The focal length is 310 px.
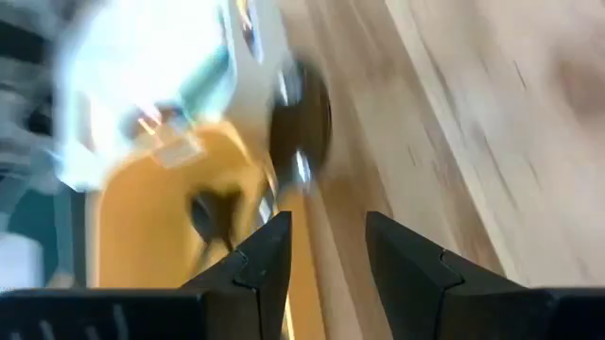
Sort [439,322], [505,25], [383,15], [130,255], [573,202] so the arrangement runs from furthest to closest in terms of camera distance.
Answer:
[130,255], [383,15], [505,25], [573,202], [439,322]

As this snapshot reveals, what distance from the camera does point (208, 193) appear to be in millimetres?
238

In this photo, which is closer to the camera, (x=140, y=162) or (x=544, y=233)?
(x=544, y=233)

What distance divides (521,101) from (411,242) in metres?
0.13

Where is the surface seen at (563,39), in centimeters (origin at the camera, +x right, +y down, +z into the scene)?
(13.2, -6.8, 15.4)

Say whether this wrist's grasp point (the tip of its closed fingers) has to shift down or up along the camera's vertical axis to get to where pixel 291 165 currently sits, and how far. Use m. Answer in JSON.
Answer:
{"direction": "up", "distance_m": 0.023}

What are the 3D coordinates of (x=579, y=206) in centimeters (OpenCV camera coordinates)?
(13.2, 1.6, 14.5)

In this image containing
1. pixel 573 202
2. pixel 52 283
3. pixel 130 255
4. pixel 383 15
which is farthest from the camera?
pixel 52 283

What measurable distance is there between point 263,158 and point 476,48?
0.448 ft

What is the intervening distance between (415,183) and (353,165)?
0.135 feet

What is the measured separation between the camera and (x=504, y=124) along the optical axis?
0.535ft

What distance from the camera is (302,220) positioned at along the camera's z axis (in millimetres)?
210

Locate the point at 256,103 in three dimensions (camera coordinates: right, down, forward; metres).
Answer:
(-0.028, -0.040, 0.178)

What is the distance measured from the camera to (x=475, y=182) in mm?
167

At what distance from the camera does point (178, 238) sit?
0.855ft

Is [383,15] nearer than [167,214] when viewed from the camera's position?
Yes

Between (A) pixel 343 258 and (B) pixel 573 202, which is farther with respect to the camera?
(A) pixel 343 258

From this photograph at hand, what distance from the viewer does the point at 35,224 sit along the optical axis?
327 mm

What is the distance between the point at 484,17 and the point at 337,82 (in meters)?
0.09

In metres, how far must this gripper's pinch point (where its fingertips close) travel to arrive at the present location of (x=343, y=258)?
0.10

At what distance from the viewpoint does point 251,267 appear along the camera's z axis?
6.5cm

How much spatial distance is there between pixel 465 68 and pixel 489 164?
0.06m

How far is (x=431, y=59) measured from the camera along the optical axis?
0.606 feet

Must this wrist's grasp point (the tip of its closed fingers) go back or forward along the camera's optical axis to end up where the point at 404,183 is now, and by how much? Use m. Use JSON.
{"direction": "forward", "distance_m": 0.076}

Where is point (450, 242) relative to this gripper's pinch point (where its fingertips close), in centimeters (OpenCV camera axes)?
(7.1, 2.0, 6.1)

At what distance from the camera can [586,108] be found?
14.7 cm

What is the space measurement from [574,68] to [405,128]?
8.5 cm
